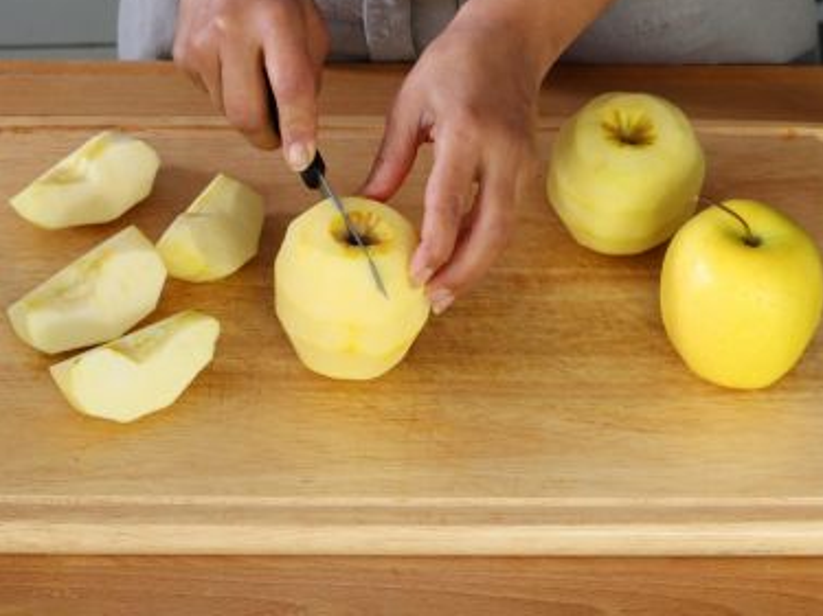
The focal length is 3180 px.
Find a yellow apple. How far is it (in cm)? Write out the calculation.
Location: (742, 294)
Edge pixels: (738, 386), (745, 200)
Size in the image = √((745 - 738)² + (386 - 200)²) = 186 px
True size ≈ 8.3 cm
Depth = focal length × true size / size in the image = 3180 × 8.3 / 186 = 141.9 cm
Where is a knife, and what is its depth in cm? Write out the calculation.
Location: (330, 196)
Edge pixels: (268, 88), (389, 299)
Size in the image = √((389 - 268)² + (299 - 88)²) = 243 px
True size ≈ 11.2 cm
Depth = focal length × true size / size in the image = 3180 × 11.2 / 243 = 146.6 cm
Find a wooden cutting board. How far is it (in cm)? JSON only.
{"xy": [433, 428], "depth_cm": 142.2}
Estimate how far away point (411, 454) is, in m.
1.411
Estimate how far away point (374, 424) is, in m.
1.424
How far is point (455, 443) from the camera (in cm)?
141.5
